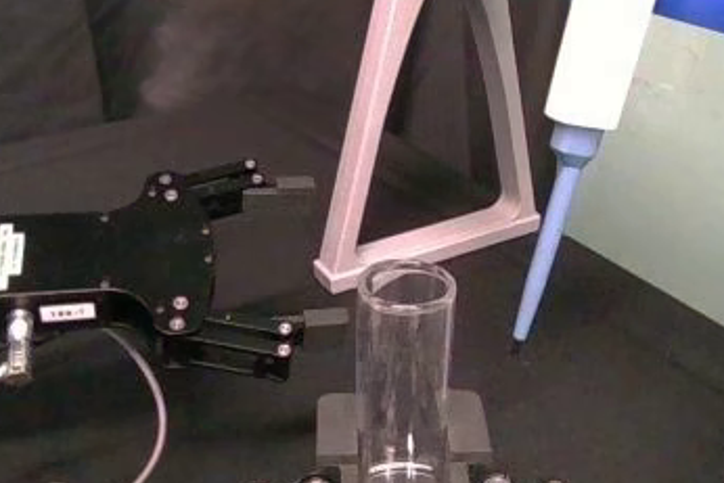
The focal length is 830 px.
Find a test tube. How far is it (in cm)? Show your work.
Location: (413, 371)
Endpoints: (359, 423), (446, 423)
Span in the image = 446 − 359 = 87 px
Actual span ≈ 1.5 cm
Depth = focal length × actual span / span in the image = 830 × 1.5 / 87 = 14.3 cm
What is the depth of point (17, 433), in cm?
40.1
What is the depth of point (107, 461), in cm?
38.6
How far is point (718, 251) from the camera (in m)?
0.815
